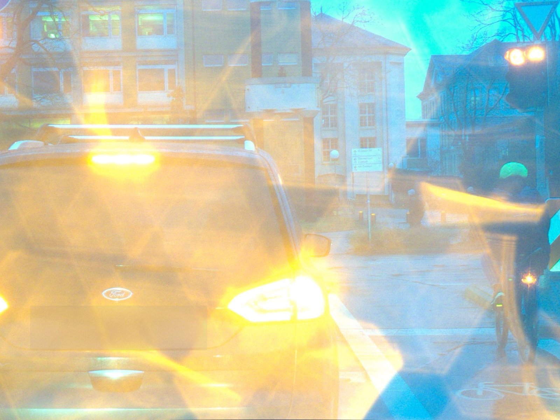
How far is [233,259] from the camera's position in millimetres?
4766

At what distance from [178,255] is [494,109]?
8.35m

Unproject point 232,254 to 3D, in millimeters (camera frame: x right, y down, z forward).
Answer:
(-189, 177, 4767)

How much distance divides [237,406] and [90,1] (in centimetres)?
874

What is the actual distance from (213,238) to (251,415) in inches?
28.2

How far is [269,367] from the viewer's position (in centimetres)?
475

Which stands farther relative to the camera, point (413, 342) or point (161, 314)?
point (413, 342)

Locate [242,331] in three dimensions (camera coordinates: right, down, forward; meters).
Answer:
(-0.15, 0.48, 4.75)

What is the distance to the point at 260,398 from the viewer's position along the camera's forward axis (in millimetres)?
4691

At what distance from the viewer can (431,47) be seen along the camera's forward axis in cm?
1568

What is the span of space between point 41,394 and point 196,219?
91 centimetres

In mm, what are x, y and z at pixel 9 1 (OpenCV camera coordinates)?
(-2836, -2168, 12534)

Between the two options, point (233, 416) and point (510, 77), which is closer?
point (233, 416)

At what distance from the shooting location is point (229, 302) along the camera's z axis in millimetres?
4695

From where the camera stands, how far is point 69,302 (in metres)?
4.73

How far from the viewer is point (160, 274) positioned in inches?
186

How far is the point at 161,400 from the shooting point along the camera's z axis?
4695mm

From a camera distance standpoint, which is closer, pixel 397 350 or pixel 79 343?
pixel 79 343

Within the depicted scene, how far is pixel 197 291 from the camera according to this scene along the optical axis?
4.70m

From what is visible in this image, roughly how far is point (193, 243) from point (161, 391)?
59cm

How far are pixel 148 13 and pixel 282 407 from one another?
8.66 m
